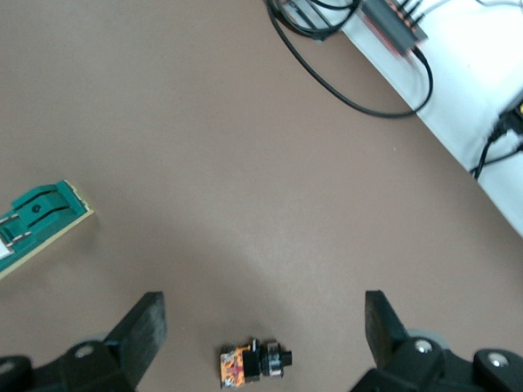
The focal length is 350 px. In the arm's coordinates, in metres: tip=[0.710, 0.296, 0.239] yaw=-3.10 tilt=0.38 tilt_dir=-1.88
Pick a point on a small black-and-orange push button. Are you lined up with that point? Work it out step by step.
Small black-and-orange push button: pixel (255, 364)
Going straight down, the gripper lands at: (248, 280)
Offset right in the picture ≈ 0.007 m
Offset up in the picture ≈ -0.084 m
Picture right, in the arm's axes = (cos(yaw), sin(yaw)) = (cos(-3.10), sin(-3.10)) = (-0.999, -0.042)
Picture up, in the arm's axes = (-sin(yaw), cos(yaw)) = (0.042, -0.999)
Move = offset right × picture right + offset up × picture up = 0.007 × (-0.999, -0.042) + (-0.084) × (0.042, -0.999) = (-0.011, 0.084) m
New position = tip + move = (0.710, 0.296) + (-0.011, 0.084) = (0.699, 0.380) m
Length of the move = √((-0.011)² + 0.084²) = 0.085 m
Lined up (within 0.02 m)? 0.085 ≥ 0.02, so no
